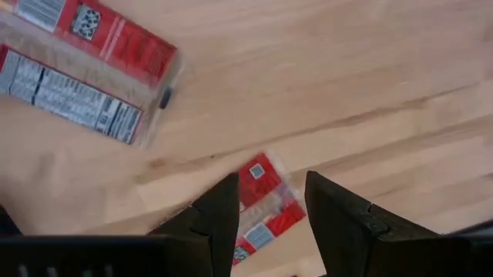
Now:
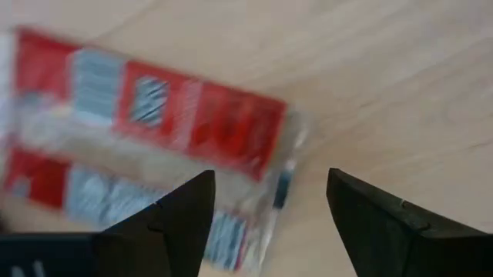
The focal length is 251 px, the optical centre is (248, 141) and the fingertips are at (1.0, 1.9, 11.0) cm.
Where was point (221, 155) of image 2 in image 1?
[132, 69]
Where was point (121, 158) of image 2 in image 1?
[56, 55]
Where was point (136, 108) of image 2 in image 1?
[76, 24]
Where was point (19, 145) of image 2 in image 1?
out of view
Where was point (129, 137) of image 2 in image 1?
[66, 42]
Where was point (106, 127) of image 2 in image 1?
[48, 30]
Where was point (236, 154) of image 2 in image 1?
[142, 71]
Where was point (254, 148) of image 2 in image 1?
[153, 70]
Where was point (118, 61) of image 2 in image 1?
out of view
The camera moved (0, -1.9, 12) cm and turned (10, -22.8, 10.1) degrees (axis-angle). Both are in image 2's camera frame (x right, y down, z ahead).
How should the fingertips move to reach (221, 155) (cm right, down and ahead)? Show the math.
Same point in image 1: (132, 69)
Lens distortion: small
With the camera's turn undone = (132, 69) rotated by (-10, 22.8, -10.1) degrees = (235, 130)
Disparity in y = 130 - 155 = -25 px
Pixels from centre = 130 - 141 = -11 px
Depth = (focal length * move down - pixels from centre * move ahead) / disparity = (251 * (-1.9) - (-11) * 12) / (-25) = (-476.9 - (-132)) / (-25) = -344.9 / (-25) = 13.8 cm
Right of the camera = (x - centre x) * depth / focal length = (221 - 248) * 13.8 / 251 = -1.5 cm
Down from the camera = (y - centre y) * depth / focal length = (155 - 141) * 13.8 / 251 = 0.8 cm
Offset = (right, down, depth) - fingertips = (-1.5, 0.8, 13.8) - (1.0, 1.9, 11.0) = (-2.5, -1.1, 2.8) cm
Between the fingers? no
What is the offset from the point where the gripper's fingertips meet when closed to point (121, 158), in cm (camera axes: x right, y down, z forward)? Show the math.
Same point in image 1: (56, 55)
Lens distortion: small
With the camera's turn undone = (56, 55) rotated by (-10, 22.8, -10.1) degrees = (180, 133)
Disparity in x = 180 - 121 = 59 px
Pixels from centre = 180 - 248 = -68 px
Depth = (focal length * move right - pixels from centre * move ahead) / disparity = (251 * 0 - (-68) * 12) / 59 = (0 - (-816)) / 59 = 816 / 59 = 13.8 cm
Right of the camera = (x - centre x) * depth / focal length = (121 - 248) * 13.8 / 251 = -7.0 cm
Down from the camera = (y - centre y) * depth / focal length = (158 - 141) * 13.8 / 251 = 0.9 cm
Offset = (right, down, depth) - fingertips = (-7.0, 0.9, 13.8) - (1.0, 1.9, 11.0) = (-8.0, -1.0, 2.8) cm
Between the fingers? no
